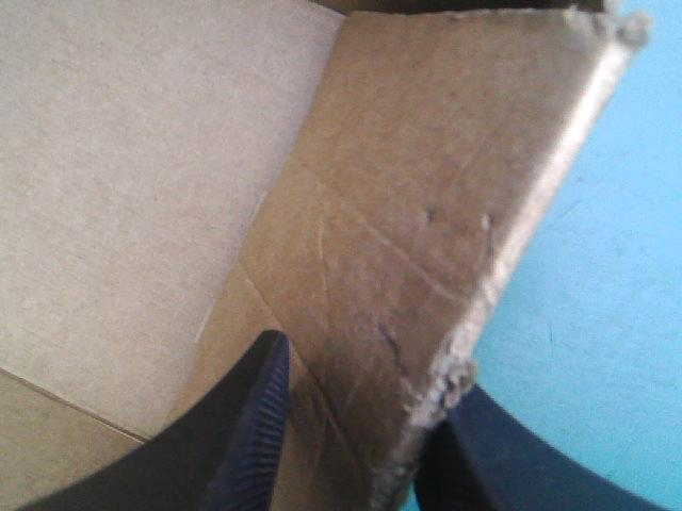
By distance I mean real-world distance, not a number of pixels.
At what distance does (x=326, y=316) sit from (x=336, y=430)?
0.082ft

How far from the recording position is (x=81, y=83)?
0.180m

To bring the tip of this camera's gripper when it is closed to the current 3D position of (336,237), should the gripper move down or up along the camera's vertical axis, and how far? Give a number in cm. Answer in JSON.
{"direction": "up", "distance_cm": 3.0}

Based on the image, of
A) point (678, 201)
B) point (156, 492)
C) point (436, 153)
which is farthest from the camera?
point (678, 201)

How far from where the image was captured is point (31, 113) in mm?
183

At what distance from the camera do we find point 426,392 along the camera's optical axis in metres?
0.088

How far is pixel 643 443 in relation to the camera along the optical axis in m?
0.185

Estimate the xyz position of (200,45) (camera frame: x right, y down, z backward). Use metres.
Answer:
(-0.046, -0.061, -0.174)

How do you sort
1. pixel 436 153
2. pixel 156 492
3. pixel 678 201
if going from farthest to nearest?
1. pixel 678 201
2. pixel 436 153
3. pixel 156 492

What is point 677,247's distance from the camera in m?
0.174

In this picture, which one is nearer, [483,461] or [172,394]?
[483,461]

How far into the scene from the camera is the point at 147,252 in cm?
18.6

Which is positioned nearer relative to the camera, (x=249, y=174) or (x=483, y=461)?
(x=483, y=461)

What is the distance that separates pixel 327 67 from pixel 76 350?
0.136 metres

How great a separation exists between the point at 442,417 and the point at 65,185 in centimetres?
15.7

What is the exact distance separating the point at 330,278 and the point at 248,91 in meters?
0.081

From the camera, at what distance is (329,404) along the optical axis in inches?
4.33

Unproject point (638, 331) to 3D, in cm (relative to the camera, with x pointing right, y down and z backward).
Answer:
(10.1, 3.4, -18.0)

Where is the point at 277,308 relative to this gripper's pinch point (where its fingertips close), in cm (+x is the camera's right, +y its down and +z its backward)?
(-1.8, -1.1, -2.1)

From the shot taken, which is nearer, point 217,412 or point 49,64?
point 217,412

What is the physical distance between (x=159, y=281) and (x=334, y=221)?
0.087 m

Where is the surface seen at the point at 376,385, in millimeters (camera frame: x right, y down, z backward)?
(7, 29, -98)

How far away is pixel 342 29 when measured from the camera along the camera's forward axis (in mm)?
166

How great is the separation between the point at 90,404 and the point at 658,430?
203mm

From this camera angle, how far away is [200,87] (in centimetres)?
17.6

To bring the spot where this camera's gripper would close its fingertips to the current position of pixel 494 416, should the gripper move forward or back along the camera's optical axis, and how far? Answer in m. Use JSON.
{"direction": "back", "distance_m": 0.038}

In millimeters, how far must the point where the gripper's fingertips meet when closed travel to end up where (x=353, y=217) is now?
35
